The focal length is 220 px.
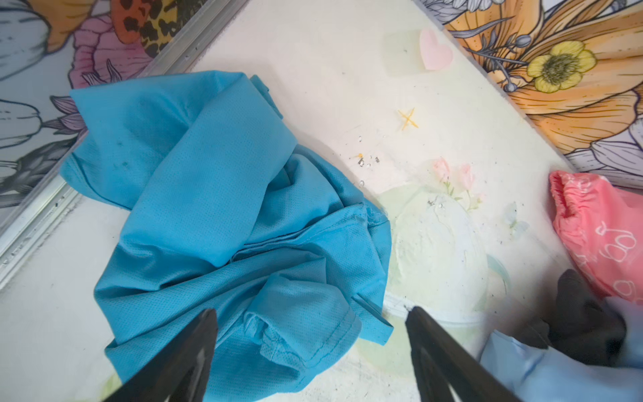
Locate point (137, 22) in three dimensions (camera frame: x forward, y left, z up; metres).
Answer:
(0.196, 0.153, 0.139)

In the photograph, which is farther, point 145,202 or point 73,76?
point 73,76

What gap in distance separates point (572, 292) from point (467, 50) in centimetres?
31.5

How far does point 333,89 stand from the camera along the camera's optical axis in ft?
0.787

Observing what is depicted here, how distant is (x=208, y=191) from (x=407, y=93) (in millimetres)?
239

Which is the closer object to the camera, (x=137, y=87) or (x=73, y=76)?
(x=137, y=87)

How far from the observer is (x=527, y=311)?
289 millimetres

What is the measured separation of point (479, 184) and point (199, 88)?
1.049ft

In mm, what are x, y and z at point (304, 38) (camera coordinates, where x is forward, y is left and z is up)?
(235, 10, 151)

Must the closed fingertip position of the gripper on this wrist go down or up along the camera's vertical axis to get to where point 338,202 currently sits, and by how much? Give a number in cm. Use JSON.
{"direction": "up", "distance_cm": 4.4}

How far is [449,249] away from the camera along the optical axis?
0.265 metres

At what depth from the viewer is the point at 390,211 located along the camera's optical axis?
0.248 meters

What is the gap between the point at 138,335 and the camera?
0.153 m

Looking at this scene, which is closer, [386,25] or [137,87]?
[137,87]

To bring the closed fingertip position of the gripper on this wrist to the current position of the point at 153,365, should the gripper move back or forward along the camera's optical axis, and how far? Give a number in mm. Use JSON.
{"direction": "back", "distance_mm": 32}

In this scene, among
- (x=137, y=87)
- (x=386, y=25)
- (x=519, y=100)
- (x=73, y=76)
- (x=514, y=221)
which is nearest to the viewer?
(x=137, y=87)

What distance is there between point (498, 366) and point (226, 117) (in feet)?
1.127

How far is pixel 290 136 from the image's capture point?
0.186 metres

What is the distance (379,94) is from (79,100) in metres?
0.256

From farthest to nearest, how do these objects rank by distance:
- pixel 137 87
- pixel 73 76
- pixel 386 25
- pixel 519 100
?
1. pixel 519 100
2. pixel 386 25
3. pixel 73 76
4. pixel 137 87

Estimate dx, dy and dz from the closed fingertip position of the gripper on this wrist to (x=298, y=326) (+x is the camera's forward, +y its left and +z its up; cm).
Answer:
(5.5, 0.9, -3.1)

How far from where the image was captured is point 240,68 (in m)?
0.215

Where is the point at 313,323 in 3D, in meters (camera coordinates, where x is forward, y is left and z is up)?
(0.155, 0.000, -0.083)

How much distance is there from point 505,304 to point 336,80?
12.81 inches

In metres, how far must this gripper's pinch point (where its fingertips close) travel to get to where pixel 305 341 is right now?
0.068

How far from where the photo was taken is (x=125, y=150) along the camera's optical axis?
14.4 cm

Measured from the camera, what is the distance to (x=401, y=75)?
0.264m
